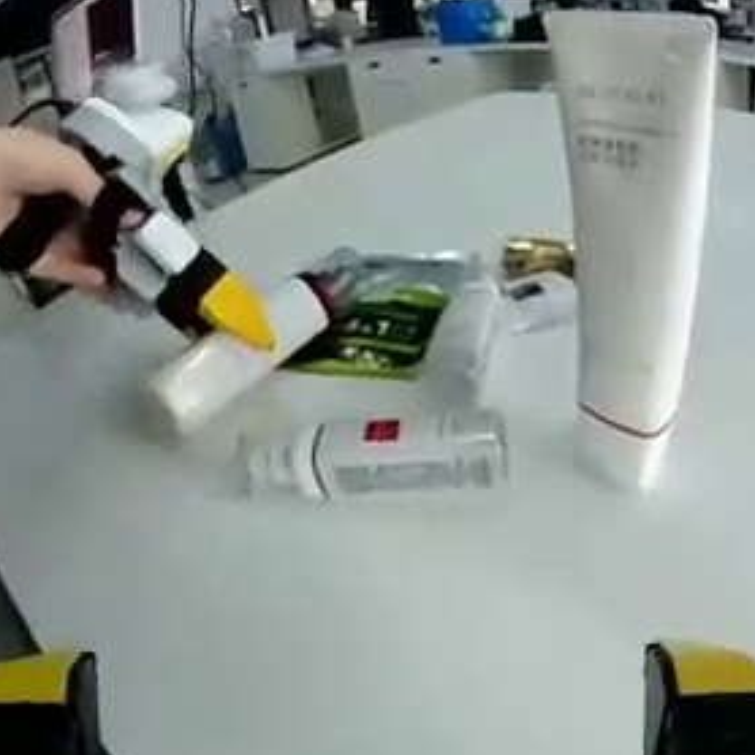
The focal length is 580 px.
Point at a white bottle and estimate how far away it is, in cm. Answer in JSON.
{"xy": [387, 454], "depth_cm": 24.4}
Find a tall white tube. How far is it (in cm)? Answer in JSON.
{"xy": [634, 74], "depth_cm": 14.2}
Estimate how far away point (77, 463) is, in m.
0.331
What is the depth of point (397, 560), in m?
0.232
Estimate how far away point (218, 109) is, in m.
3.729
